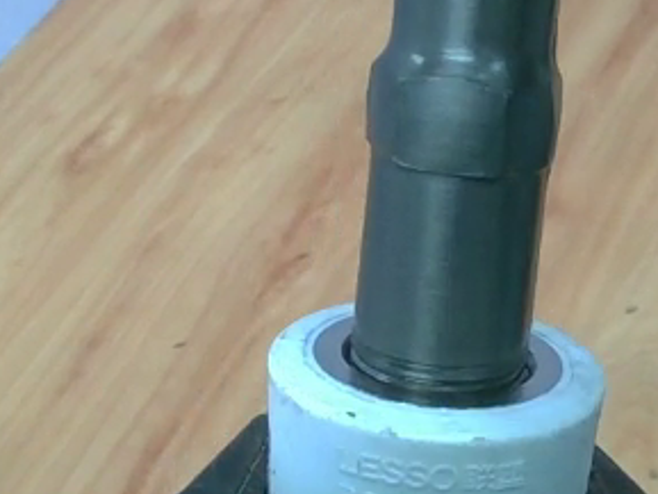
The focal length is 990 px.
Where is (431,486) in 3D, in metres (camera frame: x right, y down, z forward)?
(0.010, 0.023, 0.092)

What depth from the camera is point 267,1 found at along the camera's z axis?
0.660 metres

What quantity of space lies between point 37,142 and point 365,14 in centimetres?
22.2

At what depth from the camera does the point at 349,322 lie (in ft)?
0.364

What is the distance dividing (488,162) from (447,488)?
31mm

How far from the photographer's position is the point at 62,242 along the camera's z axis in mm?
569

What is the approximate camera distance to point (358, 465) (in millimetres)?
94

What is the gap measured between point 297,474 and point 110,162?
524 millimetres

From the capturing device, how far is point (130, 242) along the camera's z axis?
1.791 feet

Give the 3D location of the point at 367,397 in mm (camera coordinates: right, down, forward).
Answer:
(4, 15, 98)

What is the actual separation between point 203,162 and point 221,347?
0.459ft

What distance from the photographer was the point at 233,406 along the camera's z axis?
1.446 feet

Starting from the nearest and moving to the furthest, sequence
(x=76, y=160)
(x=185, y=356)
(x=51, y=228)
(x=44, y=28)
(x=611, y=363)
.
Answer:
(x=611, y=363) < (x=185, y=356) < (x=51, y=228) < (x=76, y=160) < (x=44, y=28)

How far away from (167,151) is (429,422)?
20.17 inches

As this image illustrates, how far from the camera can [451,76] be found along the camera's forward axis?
3.56 inches

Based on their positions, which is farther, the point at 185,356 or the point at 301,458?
the point at 185,356

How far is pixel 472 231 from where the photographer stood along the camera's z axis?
9.4 cm

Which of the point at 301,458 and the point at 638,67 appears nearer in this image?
the point at 301,458

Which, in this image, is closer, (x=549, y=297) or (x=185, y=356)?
(x=549, y=297)

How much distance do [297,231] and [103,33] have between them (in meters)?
0.289

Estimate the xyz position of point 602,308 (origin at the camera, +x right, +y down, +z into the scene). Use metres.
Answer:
(0.114, 0.026, 0.398)

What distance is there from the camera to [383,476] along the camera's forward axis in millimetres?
93

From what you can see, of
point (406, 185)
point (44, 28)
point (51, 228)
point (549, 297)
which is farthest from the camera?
point (44, 28)
